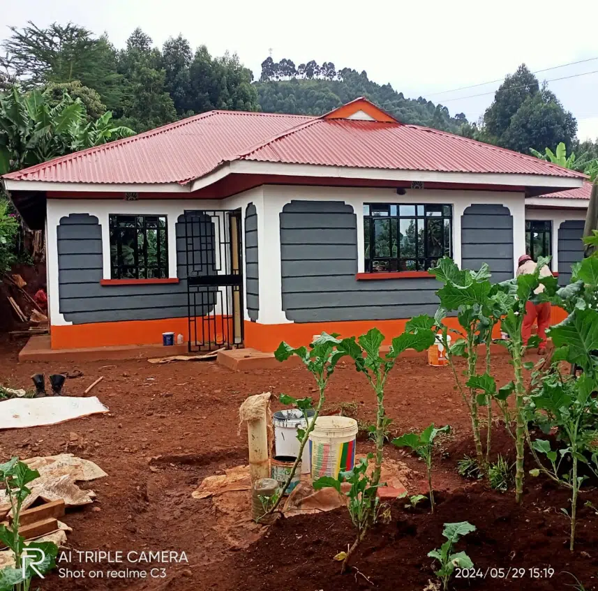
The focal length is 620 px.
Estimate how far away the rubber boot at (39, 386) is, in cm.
771.5
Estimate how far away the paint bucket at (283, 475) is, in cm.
422.7
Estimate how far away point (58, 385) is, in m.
7.74
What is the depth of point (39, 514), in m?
3.63
